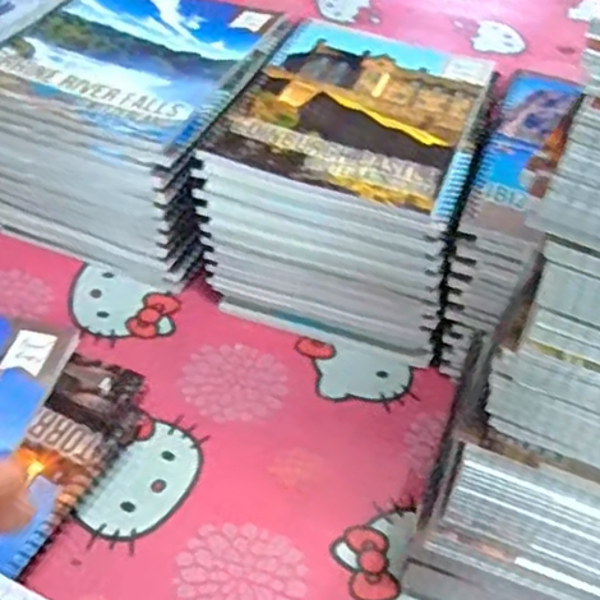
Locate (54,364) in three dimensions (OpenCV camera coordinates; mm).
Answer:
(-143, 38, 470)

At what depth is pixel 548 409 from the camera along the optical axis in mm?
318

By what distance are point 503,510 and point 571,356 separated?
9.4 centimetres

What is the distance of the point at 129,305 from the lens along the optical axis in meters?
0.55

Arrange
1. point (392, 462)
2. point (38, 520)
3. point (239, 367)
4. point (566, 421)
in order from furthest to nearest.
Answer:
1. point (239, 367)
2. point (392, 462)
3. point (38, 520)
4. point (566, 421)

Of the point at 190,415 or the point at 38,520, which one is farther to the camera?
the point at 190,415

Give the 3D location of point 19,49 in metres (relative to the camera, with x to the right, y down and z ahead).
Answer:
(-0.189, -0.169, 0.544)

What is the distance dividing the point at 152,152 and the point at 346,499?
234 mm

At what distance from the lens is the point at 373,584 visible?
1.379ft

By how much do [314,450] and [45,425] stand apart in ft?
0.51

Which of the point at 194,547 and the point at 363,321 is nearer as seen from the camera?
the point at 194,547

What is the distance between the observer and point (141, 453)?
46.3 centimetres

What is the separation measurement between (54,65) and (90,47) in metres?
0.03

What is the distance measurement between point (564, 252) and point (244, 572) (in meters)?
0.25

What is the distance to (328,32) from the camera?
59.6 cm

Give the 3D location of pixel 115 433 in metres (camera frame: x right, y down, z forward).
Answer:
(-0.103, 0.074, 0.448)

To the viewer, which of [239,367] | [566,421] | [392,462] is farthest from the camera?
[239,367]

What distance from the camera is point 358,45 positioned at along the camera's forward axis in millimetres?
592

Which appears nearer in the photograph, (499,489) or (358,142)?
(499,489)

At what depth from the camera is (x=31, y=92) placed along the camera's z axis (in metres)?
0.51

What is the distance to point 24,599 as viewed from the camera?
0.818 feet

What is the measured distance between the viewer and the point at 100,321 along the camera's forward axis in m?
0.54

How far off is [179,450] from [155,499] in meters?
0.04
